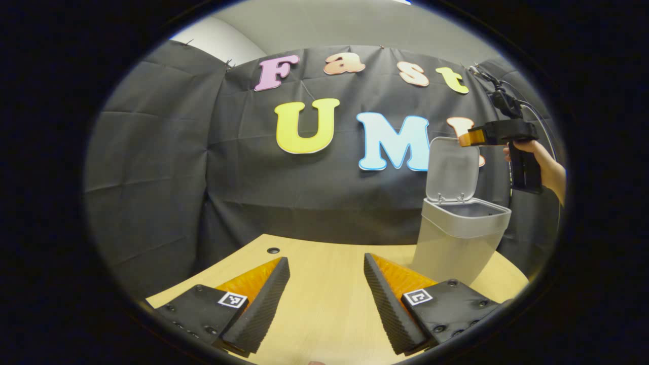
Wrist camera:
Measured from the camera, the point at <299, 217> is 81.2cm away.
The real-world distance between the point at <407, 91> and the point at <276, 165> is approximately 87.5cm.
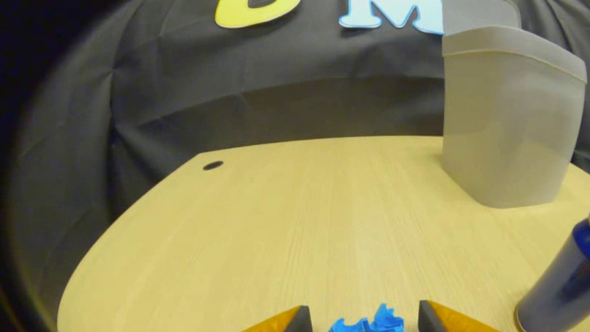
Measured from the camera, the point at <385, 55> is 59.4cm away.
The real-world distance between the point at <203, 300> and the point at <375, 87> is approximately 69.8cm.
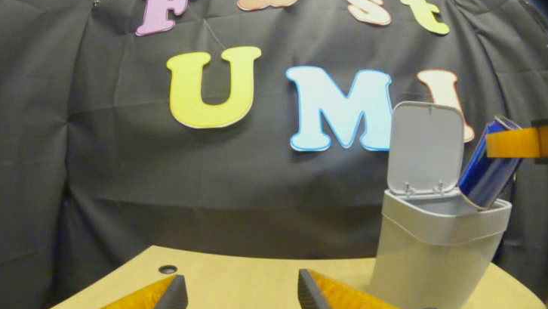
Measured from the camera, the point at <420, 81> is 75.2cm away.
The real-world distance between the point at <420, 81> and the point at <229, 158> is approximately 77.9cm.
